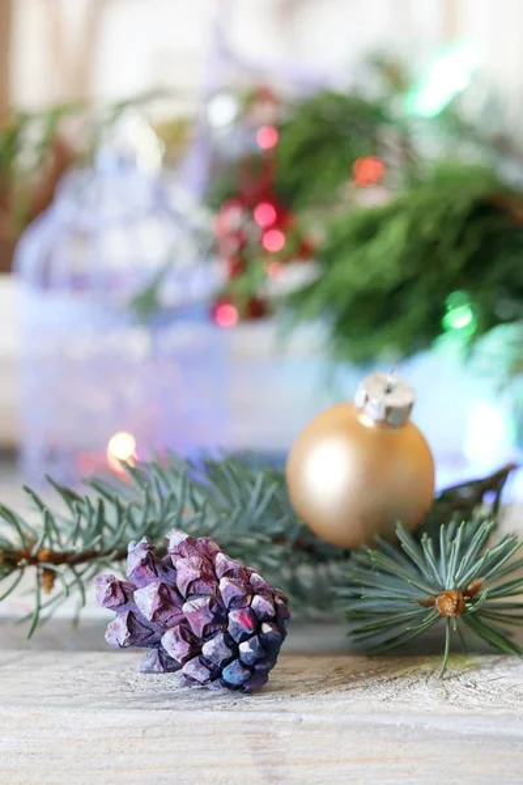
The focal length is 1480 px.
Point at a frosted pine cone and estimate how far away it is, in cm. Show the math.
Location: (196, 612)
Edge pixels: (98, 576), (279, 649)
Span in the image = √((279 − 98)² + (649 − 576)²) = 195 px
Real span ≈ 4.8 cm
Depth = focal length × real span ÷ span in the image = 1480 × 4.8 ÷ 195 = 36.4 cm
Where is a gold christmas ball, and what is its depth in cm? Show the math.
Location: (362, 466)
Edge pixels: (330, 542), (400, 380)
Span in the image = √((400 − 330)² + (542 − 380)²) = 176 px
Real span ≈ 5.0 cm
Depth = focal length × real span ÷ span in the image = 1480 × 5.0 ÷ 176 = 42.0 cm
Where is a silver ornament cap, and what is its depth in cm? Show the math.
Location: (386, 398)
Edge pixels: (358, 386), (411, 410)
Span in the image = √((411 − 358)² + (410 − 386)²) = 58 px
Real span ≈ 1.6 cm
Depth = focal length × real span ÷ span in the image = 1480 × 1.6 ÷ 58 = 40.8 cm
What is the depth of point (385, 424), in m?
0.417
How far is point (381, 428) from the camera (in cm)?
41.7
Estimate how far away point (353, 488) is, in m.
0.415
